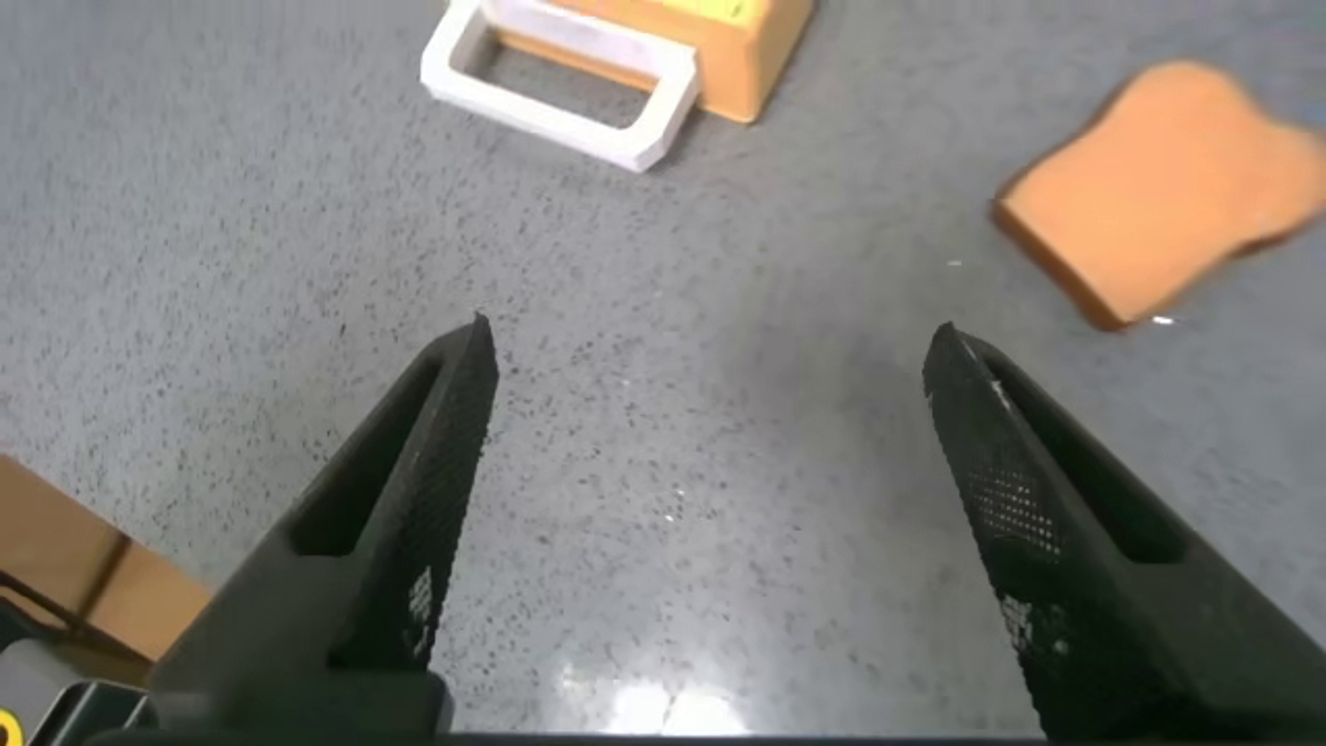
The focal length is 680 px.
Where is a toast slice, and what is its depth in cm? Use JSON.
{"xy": [1161, 187], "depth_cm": 29.7}
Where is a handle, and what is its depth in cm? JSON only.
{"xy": [560, 79], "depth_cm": 39.0}
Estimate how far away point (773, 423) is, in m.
0.325
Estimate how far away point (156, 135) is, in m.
0.437
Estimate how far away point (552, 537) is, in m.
0.332
